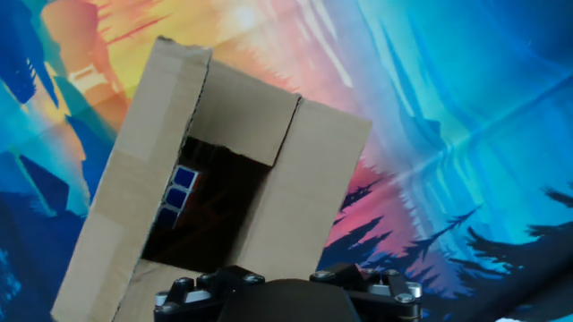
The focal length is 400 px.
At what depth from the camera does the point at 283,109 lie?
0.30 meters

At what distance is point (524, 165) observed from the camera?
0.49 metres

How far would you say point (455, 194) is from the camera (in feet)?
1.57

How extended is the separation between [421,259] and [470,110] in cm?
18.5

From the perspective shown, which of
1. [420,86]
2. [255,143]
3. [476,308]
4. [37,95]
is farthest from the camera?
[476,308]

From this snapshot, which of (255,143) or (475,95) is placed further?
(475,95)

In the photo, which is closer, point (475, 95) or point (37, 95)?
point (37, 95)

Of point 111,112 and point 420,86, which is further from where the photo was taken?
point 420,86

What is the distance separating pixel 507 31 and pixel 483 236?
24.5 cm

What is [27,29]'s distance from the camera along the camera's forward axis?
1.281ft

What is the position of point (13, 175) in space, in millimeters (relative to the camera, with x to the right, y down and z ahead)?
(-271, 9, 397)

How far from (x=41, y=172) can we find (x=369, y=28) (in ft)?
1.22

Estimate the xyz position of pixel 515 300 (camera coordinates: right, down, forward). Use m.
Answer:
(0.280, 0.167, 0.503)

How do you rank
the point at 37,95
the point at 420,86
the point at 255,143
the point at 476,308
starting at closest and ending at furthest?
1. the point at 255,143
2. the point at 37,95
3. the point at 420,86
4. the point at 476,308

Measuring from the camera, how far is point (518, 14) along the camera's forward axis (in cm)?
48.1

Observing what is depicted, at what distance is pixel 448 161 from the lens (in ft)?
1.56

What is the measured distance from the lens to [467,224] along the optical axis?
1.592 feet

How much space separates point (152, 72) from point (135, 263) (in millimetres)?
125

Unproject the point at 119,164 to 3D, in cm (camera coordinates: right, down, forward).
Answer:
(-11.4, -0.2, 27.0)

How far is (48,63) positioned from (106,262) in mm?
239

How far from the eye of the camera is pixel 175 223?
1.137 ft

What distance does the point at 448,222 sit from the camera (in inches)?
18.92

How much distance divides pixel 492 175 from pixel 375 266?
18.0cm
